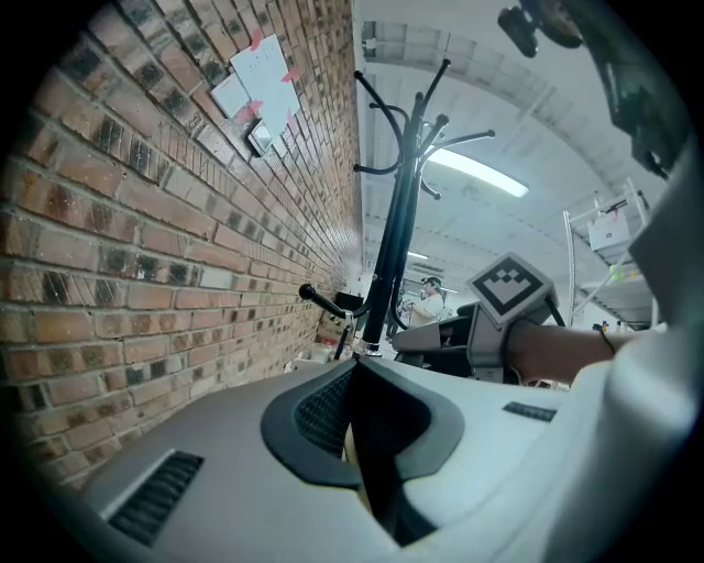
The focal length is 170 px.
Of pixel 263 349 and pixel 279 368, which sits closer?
pixel 263 349

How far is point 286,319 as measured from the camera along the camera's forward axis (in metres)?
0.920

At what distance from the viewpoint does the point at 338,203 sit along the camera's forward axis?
1281mm

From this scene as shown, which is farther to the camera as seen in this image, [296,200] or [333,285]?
[333,285]

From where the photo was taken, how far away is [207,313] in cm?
37.1

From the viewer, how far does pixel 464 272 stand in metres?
4.107

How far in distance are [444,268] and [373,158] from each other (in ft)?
11.231

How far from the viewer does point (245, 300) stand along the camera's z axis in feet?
1.757

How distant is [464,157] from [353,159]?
98.2 centimetres

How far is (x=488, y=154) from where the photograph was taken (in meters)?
1.232

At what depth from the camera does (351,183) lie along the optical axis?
147.6 cm

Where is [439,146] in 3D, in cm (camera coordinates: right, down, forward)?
(19.4, -30.0, 28.9)

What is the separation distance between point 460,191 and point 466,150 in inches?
29.21

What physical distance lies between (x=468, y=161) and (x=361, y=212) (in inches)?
64.82

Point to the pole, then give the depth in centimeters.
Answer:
(391, 254), 27.5 centimeters

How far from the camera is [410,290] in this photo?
14.122ft

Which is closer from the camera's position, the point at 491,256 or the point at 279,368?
the point at 279,368

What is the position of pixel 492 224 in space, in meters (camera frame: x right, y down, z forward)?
(2.461, -0.972, 2.357)
